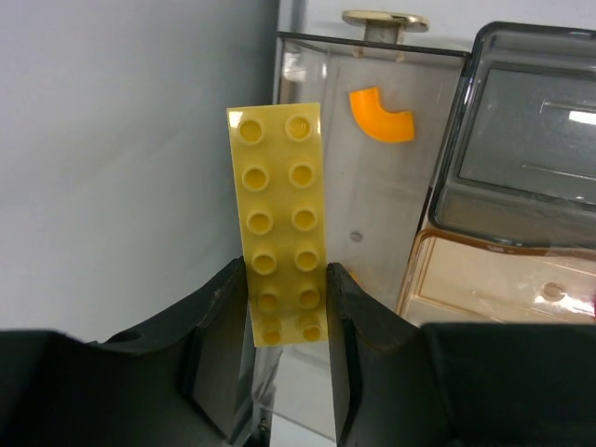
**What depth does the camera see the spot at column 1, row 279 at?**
186 mm

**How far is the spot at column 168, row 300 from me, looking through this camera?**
312 mm

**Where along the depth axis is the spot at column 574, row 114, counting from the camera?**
176 mm

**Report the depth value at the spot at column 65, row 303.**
223 mm

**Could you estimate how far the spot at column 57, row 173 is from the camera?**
200 mm

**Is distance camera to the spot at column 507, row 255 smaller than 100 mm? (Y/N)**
N

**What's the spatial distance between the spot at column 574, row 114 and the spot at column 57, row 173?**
271 mm

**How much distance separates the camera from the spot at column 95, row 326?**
248 mm

